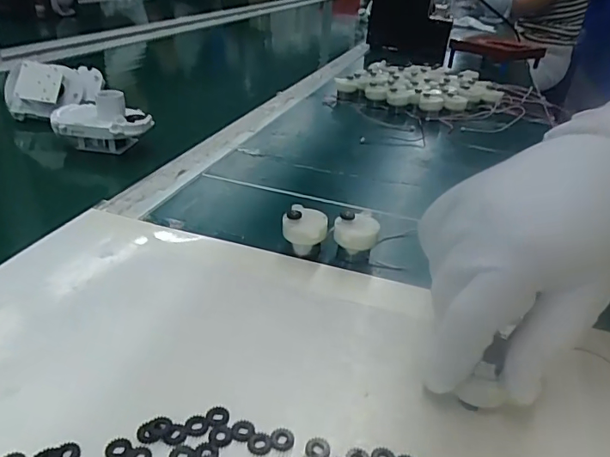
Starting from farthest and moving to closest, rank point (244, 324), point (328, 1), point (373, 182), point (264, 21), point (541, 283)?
point (328, 1) → point (264, 21) → point (373, 182) → point (244, 324) → point (541, 283)

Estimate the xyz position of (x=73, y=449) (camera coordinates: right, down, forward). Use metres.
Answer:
(-0.099, 0.094, 0.206)

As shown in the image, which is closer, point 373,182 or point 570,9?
point 373,182

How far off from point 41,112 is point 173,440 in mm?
460

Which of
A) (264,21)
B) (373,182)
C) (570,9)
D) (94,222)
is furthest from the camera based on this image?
(570,9)

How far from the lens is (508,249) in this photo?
201 millimetres

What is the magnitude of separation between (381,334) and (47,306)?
0.636ft

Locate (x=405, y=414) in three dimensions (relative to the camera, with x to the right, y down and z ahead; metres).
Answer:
(0.049, 0.091, 0.237)

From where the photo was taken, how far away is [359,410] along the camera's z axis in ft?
0.773

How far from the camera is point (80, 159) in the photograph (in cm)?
48.3

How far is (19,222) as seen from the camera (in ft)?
2.795

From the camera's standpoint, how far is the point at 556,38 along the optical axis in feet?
6.941

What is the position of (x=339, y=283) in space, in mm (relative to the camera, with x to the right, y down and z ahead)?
(23, 37, 326)

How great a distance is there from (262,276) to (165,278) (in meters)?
0.063

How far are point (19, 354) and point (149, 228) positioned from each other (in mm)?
136

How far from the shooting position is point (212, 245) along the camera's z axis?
350mm

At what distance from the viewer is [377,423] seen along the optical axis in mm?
230

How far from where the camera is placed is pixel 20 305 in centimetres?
27.8

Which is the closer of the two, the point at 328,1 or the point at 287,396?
the point at 287,396

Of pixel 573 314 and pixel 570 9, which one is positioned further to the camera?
pixel 570 9

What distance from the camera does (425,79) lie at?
73.7 centimetres

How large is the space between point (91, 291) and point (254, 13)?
1.452 metres

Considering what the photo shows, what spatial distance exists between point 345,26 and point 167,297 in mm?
1959
